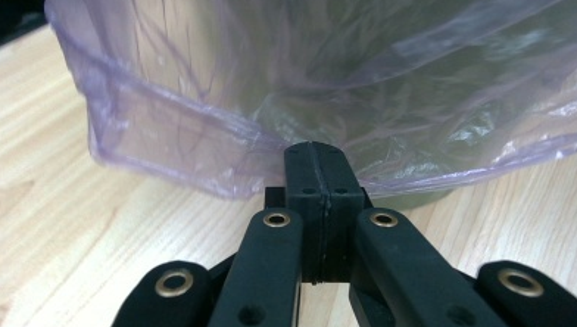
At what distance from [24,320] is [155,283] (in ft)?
0.46

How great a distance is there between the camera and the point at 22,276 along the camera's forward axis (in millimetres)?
159

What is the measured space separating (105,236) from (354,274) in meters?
0.14

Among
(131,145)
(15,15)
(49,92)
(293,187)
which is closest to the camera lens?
(293,187)

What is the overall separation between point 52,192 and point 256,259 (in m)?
0.19

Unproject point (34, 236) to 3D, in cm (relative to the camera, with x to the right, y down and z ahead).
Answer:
(-14.0, 4.0, 17.2)

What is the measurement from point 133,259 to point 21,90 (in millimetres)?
198

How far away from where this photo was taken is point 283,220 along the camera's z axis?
0.08 metres

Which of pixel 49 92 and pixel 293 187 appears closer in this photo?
pixel 293 187

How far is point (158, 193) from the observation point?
185mm

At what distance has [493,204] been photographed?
6.72 inches

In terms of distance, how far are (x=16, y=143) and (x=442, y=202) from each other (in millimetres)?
277

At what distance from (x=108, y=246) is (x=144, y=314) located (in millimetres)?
137

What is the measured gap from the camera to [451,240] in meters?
0.16

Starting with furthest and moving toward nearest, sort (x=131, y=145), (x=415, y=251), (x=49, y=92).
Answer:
(x=49, y=92) > (x=131, y=145) > (x=415, y=251)

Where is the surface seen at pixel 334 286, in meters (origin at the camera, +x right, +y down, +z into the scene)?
(0.022, 0.057, 0.148)

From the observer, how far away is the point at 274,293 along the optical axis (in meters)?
0.05

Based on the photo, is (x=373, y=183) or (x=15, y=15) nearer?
(x=373, y=183)

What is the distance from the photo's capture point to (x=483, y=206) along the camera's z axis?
170 millimetres

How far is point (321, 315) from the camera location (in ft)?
0.46

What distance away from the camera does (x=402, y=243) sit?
68 mm

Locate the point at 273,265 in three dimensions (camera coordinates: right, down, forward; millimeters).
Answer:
(-3, 20, 61)

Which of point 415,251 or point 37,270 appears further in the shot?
point 37,270
